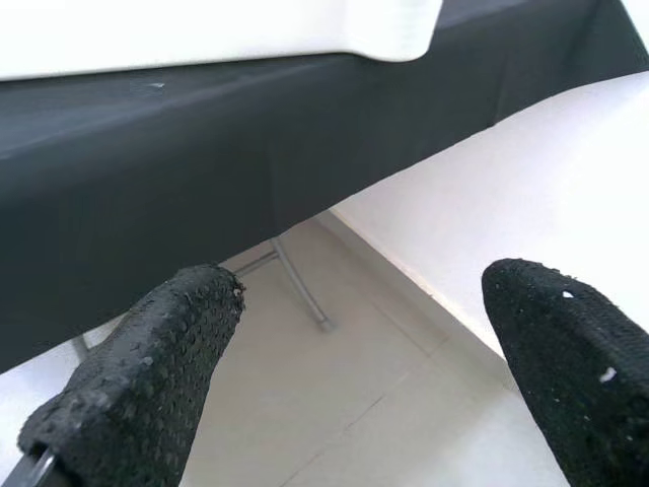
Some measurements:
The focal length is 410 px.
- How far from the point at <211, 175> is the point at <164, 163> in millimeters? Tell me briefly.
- About 33 mm, straight-line.
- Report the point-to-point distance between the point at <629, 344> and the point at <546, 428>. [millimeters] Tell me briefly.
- Roughly 26 mm.
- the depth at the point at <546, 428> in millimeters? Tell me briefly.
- Roughly 77 mm.
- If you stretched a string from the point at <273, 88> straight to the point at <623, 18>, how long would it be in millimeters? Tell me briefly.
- About 435 mm, straight-line.
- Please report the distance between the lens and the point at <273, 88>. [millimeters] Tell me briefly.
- 268 mm, roughly.
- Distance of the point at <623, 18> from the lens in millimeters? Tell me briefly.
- Looks like 455 mm.
